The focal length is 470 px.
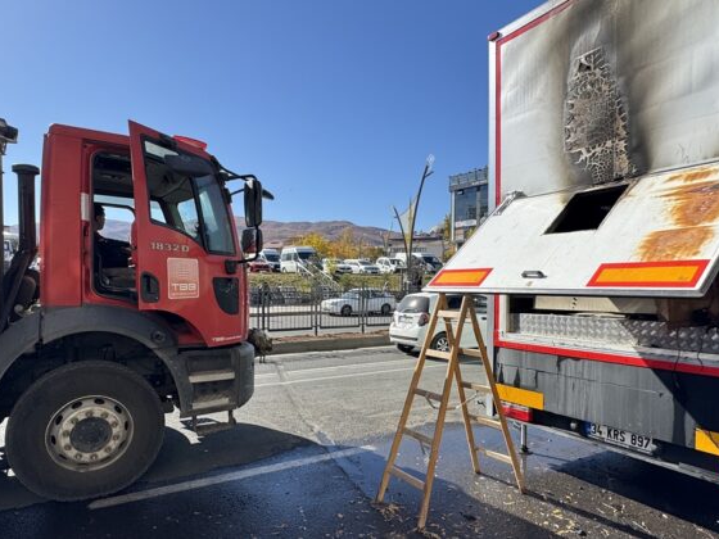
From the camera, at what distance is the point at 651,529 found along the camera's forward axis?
11.1ft

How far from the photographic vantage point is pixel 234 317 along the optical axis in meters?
4.25

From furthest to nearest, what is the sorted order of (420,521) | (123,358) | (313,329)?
(313,329) > (123,358) > (420,521)

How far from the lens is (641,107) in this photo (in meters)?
3.31

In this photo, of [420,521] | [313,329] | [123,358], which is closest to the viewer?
[420,521]

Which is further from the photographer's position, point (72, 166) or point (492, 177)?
point (492, 177)

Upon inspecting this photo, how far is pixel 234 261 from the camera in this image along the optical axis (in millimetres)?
4304

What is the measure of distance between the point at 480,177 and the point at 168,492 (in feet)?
181

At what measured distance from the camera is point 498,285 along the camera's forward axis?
3.05 m

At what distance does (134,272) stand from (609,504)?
14.3 feet

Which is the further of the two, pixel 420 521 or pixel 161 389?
pixel 161 389

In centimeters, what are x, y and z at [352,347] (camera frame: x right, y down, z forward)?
(-22, 204, 1221)

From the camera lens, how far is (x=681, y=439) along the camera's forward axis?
3.02 meters

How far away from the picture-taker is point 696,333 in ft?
9.93

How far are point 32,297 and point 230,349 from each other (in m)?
1.90

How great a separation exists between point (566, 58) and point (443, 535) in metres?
3.62

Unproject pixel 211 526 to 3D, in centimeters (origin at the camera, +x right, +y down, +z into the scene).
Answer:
(-103, 179, 317)

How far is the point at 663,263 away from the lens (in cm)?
245

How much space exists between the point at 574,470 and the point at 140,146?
4.74 metres

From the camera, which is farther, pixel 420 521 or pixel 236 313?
pixel 236 313

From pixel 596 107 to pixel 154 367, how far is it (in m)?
4.15

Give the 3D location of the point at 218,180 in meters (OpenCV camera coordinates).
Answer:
(-1.36, -0.85, 4.38)

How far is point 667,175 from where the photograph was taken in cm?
312
